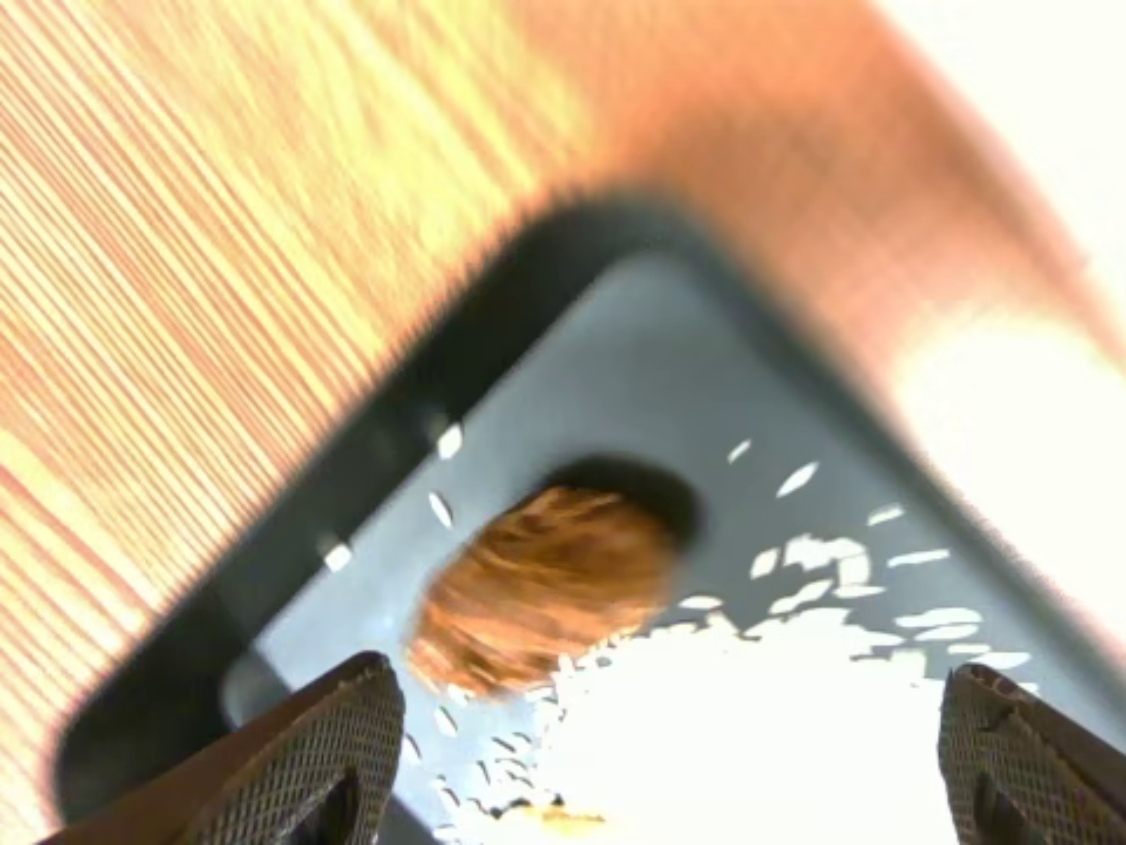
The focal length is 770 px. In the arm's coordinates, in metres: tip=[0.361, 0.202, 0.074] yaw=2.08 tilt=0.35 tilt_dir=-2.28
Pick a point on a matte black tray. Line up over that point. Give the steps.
Matte black tray: pixel (611, 350)
Going straight down, the gripper lands at: (710, 534)
Offset right in the image ≈ -0.023 m
Offset up in the image ≈ 0.040 m
Image right, in the arm's axes = (cos(yaw), sin(yaw)) = (cos(2.08), sin(2.08)) = (-0.487, 0.873)
Image up, in the arm's axes = (-sin(yaw), cos(yaw)) = (-0.873, -0.487)
Move = offset right × image right + offset up × image up = -0.023 × (-0.487, 0.873) + 0.040 × (-0.873, -0.487) = (-0.024, -0.040) m
Goal = tip + move = (0.361, 0.202) + (-0.024, -0.040) = (0.337, 0.162) m
Distance to move = √((-0.024)² + (-0.040)²) = 0.047 m
Lined up already (within 0.02 m)? 0.047 ≥ 0.02, so no
